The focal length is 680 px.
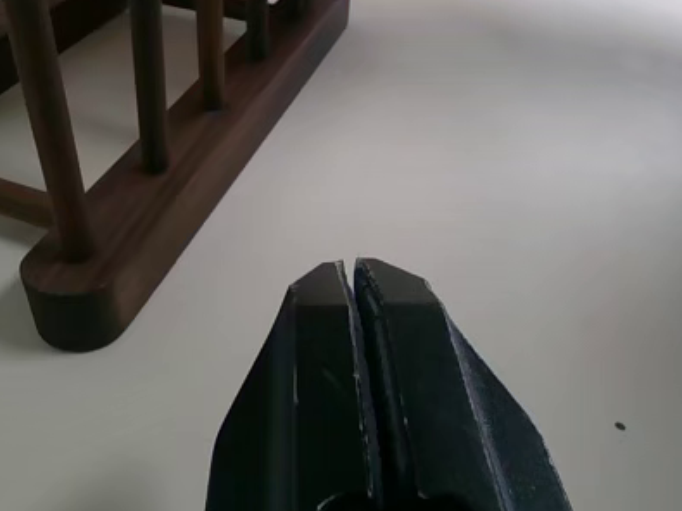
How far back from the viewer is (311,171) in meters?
0.23

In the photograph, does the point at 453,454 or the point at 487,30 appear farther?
the point at 487,30

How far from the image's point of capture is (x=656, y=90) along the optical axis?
0.949ft

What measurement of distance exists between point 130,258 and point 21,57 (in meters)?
0.06

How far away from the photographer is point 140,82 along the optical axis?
0.17 meters

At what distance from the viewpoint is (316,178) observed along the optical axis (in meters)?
0.22

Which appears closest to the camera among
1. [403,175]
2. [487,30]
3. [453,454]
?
[453,454]

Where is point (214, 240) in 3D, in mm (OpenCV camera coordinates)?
(-37, -4, 196)

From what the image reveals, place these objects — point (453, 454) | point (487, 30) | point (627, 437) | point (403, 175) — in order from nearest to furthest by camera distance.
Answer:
point (453, 454) < point (627, 437) < point (403, 175) < point (487, 30)

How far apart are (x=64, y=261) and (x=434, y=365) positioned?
11.4cm

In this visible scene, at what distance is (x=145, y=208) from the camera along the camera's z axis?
0.18m

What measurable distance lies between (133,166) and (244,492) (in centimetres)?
14.3

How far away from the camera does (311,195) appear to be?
216mm

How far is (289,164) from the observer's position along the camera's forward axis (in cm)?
22.7

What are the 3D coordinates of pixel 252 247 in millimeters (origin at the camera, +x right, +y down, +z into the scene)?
(-26, -2, 196)

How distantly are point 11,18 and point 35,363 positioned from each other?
8.0 centimetres

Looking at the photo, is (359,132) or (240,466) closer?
(240,466)

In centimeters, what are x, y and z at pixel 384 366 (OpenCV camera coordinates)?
(0.4, 1.2, 7.2)

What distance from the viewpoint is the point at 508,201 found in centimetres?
22.2

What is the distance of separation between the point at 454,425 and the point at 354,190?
0.518ft

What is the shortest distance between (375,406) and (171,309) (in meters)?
0.12

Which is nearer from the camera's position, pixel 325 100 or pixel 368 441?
pixel 368 441

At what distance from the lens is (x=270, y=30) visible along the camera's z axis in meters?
0.26
